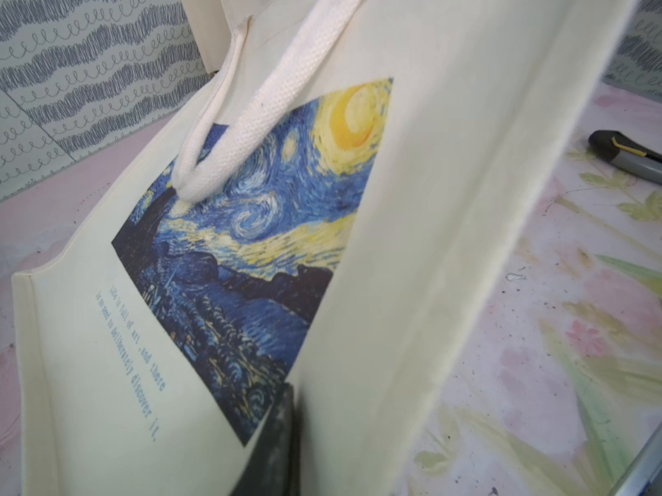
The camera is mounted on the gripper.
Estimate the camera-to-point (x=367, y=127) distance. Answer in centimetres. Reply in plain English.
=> 11.3 cm.
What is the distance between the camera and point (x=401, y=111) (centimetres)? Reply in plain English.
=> About 10.2 cm.
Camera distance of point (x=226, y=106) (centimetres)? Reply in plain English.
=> Its depth is about 19.7 cm.
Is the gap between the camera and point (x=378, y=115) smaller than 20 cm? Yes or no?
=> Yes
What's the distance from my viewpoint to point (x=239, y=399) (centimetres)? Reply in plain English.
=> 10.7 cm or so.
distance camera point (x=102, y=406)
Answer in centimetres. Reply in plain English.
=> The depth is 13.3 cm.
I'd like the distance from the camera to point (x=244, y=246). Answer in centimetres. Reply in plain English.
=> Maybe 13.7 cm.
